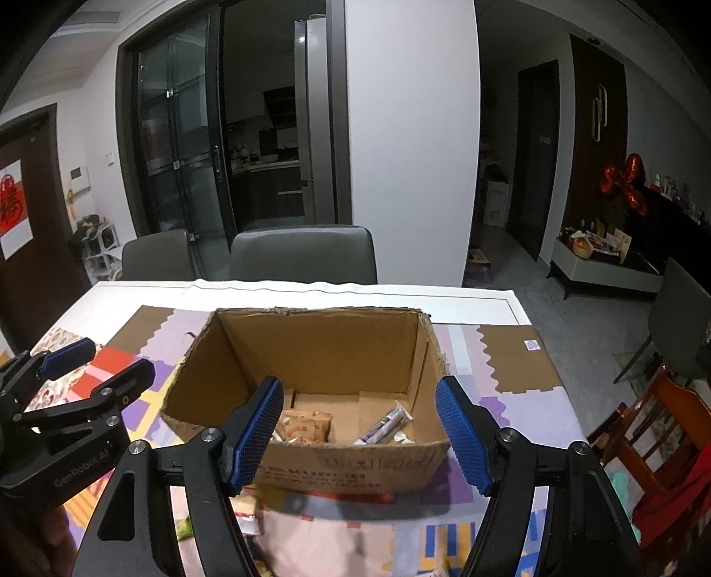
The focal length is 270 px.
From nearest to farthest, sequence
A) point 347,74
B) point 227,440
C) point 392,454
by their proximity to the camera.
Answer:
1. point 227,440
2. point 392,454
3. point 347,74

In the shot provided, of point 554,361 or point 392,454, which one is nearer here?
point 392,454

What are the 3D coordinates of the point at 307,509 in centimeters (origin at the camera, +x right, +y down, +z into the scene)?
(-5.7, 22.5, 23.6)

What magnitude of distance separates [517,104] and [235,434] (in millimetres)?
3666

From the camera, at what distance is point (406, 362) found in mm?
319

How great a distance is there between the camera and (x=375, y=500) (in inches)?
9.71

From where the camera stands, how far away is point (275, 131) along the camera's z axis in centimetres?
302.9

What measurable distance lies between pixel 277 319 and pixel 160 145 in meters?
1.83

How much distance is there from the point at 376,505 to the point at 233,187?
1685 mm

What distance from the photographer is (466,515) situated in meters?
0.22

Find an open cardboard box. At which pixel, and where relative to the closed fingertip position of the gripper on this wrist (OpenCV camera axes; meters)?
(311,355), offset (-0.058, 0.023, 0.187)

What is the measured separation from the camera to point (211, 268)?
68.37 inches

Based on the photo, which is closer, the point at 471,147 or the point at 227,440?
the point at 227,440

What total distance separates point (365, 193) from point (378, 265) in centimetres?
39.5

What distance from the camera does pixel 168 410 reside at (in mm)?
178

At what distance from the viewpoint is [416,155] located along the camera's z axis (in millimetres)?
1090

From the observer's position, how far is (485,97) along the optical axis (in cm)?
260.8

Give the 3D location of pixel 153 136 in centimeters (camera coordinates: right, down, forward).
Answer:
(-134.9, -110.7, 114.3)
